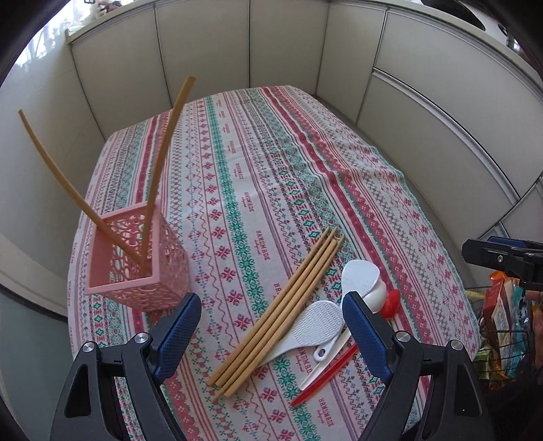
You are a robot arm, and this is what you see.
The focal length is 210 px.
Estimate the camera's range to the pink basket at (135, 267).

21.3 cm

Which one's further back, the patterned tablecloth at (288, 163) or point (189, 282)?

The patterned tablecloth at (288, 163)

